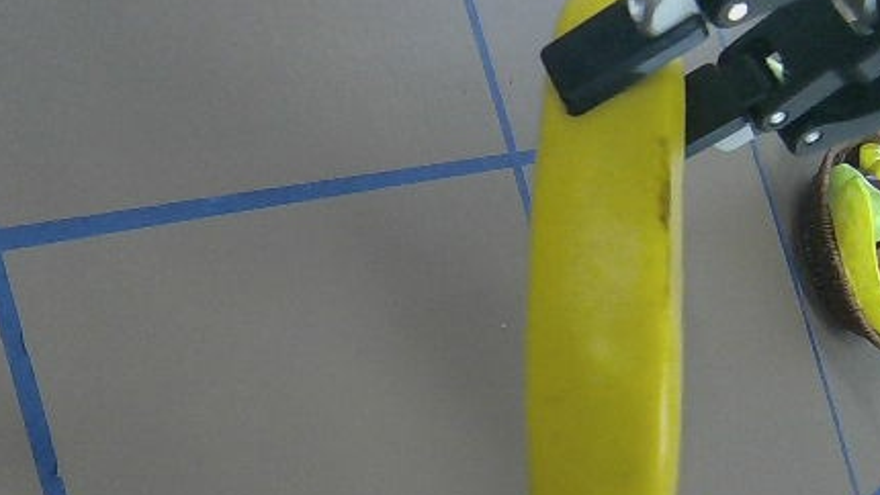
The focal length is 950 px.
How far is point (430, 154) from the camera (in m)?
0.62
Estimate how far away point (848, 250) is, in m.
0.95
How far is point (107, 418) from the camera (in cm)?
42.7
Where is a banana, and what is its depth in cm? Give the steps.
Location: (631, 160)
Opposite edges: (526, 343), (680, 344)
Size in the image = √((680 - 526)² + (344 - 343)²) = 154 px
Physical size ≈ 4.0 cm
Distance = focal length × physical size / size in the image = 950 × 4.0 / 154 = 24.7 cm
